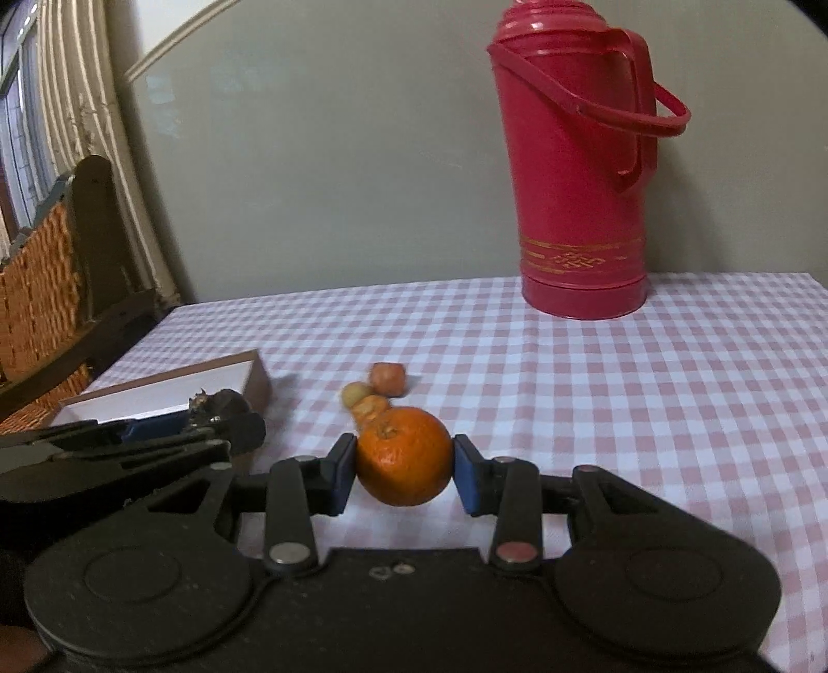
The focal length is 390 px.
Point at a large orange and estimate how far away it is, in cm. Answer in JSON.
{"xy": [403, 449], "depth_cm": 12.3}
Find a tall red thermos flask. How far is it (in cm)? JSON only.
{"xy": [564, 129], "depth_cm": 27.7}
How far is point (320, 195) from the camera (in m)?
0.548
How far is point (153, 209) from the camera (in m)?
0.668
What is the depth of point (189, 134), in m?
0.553
